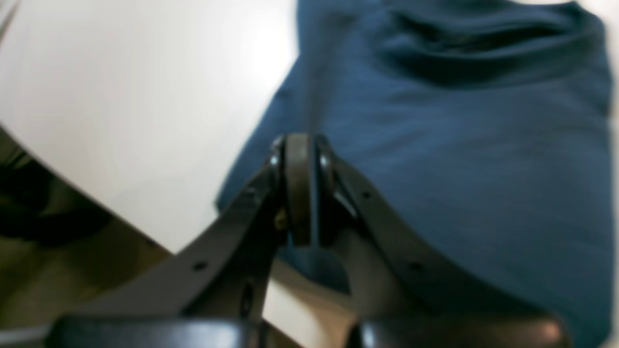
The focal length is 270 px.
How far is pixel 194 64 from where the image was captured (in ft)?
0.684

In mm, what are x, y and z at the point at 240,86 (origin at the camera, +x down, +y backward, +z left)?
(-66, -200, 53)

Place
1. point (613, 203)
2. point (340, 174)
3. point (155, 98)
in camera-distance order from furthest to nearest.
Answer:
point (155, 98) > point (613, 203) > point (340, 174)

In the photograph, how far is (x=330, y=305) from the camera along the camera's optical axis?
0.525 feet

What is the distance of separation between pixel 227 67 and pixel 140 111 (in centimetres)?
7.5

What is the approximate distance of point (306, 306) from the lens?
160 millimetres

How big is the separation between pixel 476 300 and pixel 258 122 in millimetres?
169

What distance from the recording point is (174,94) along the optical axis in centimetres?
20.4

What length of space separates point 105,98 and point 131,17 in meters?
0.079

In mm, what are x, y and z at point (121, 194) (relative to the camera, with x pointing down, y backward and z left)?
(14, -190, 136)

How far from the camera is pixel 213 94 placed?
0.658 feet

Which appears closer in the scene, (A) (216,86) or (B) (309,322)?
(B) (309,322)

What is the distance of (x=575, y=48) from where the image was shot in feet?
0.600

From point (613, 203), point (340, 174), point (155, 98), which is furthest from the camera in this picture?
point (155, 98)

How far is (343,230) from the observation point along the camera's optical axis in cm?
9.0

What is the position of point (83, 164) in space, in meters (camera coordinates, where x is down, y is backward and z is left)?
(-0.007, -0.198, 0.171)

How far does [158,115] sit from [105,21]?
11.5cm

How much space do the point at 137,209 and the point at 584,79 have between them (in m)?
0.323

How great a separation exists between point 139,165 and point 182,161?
34 millimetres

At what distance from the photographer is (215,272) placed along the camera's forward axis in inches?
2.16

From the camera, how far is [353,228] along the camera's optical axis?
80 millimetres

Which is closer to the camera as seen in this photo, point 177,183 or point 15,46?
point 177,183

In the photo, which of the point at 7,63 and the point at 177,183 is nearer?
the point at 177,183
